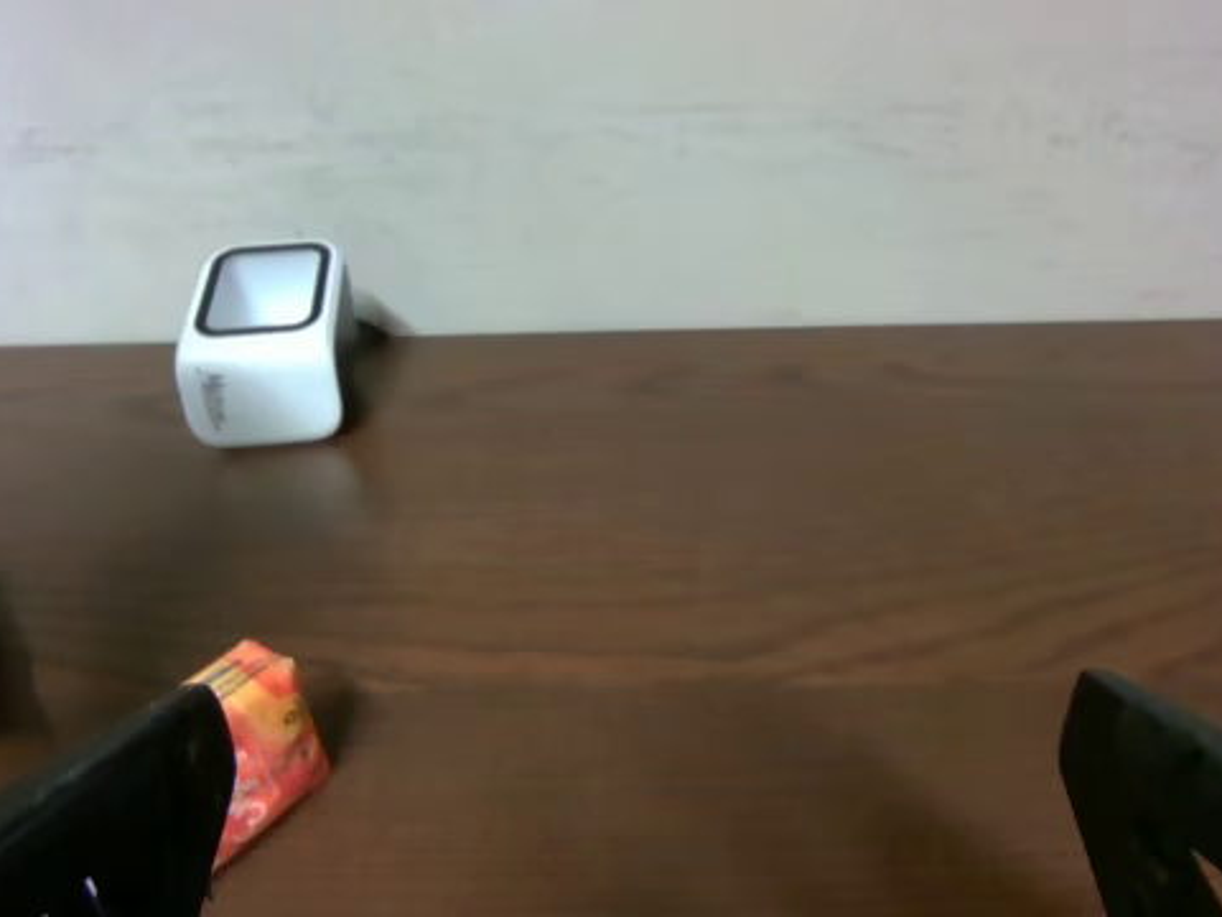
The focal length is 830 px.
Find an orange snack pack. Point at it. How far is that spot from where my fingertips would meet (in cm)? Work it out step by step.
Where the fingertips would meet: pixel (629, 758), depth ≈ 9.5 cm
Orange snack pack: pixel (250, 676), depth ≈ 25.5 cm
Ahead = object depth - fingertip depth = 25.5 - 9.5 = 16.0 cm
Right of the fingertips ≈ -11.8 cm
Down from the fingertips ≈ 3.4 cm
Distance = √(ahead² + right² + down²) = √(16.0² + (-11.8)² + 3.4²) = 20.2 cm
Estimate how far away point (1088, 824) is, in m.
0.091
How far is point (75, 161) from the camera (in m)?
0.550
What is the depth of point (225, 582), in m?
0.376
